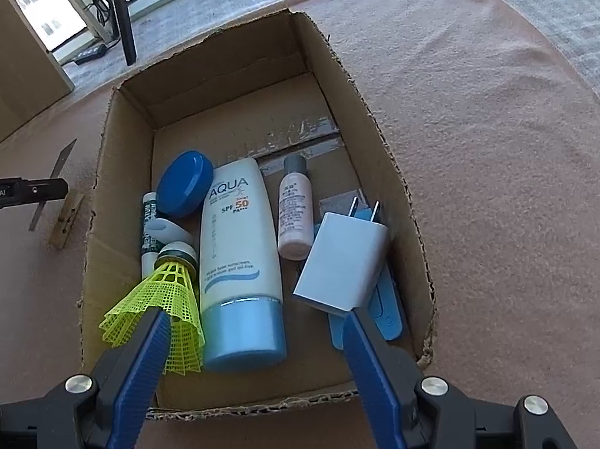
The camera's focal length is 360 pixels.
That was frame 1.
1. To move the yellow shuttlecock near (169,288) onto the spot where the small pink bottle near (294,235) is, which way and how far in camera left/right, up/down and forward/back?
6.6 cm to the right, then 2.8 cm up, then 0.8 cm forward
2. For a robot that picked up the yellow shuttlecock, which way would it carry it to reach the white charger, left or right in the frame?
Right
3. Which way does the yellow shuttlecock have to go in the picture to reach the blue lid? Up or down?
Up
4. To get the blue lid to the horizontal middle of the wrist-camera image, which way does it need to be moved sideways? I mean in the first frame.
Right
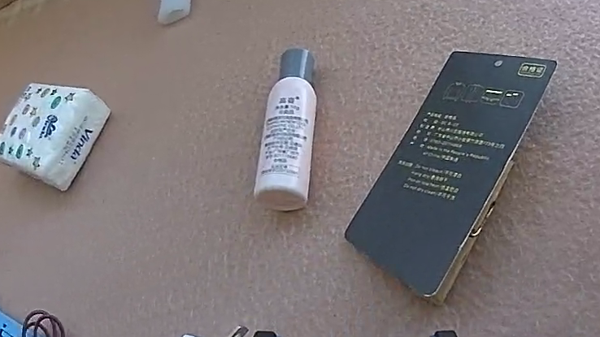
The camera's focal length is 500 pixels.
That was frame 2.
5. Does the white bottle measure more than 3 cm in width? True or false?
False
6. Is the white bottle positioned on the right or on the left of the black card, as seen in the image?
Left
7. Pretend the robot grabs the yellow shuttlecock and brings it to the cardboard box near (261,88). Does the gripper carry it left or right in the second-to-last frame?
Right
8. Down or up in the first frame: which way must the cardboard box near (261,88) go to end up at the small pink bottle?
Down
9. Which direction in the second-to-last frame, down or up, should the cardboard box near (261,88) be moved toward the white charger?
Down
